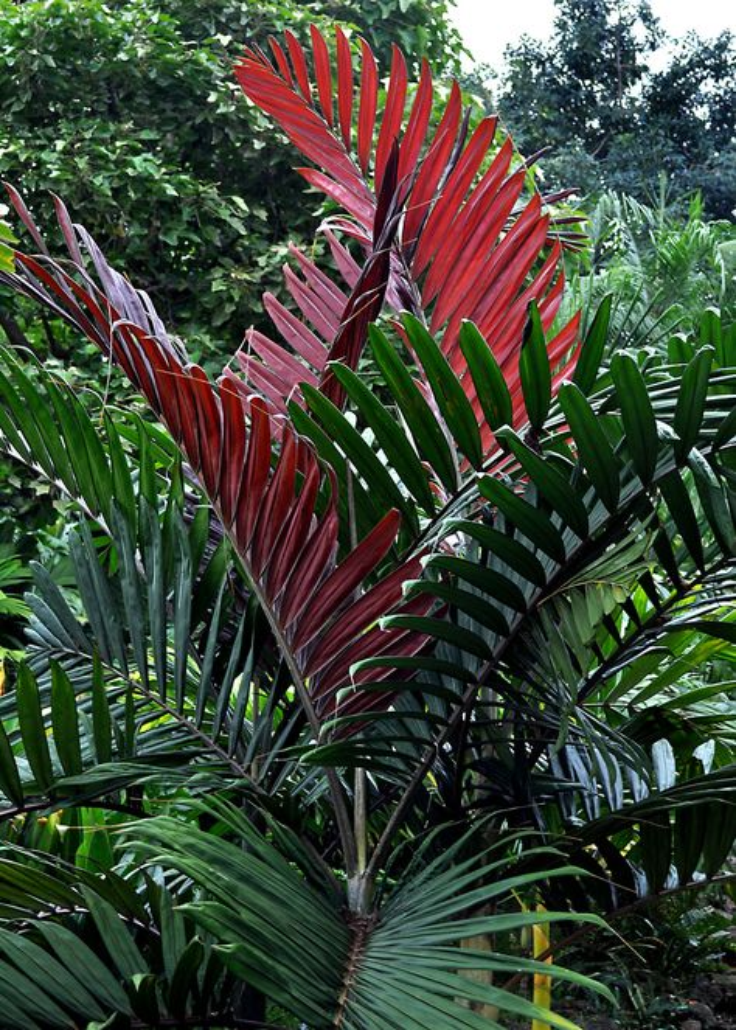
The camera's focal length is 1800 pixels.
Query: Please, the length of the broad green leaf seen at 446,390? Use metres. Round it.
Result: 0.4 meters
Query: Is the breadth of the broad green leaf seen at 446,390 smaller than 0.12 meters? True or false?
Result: true
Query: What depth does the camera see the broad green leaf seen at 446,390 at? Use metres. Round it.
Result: 4.0 meters
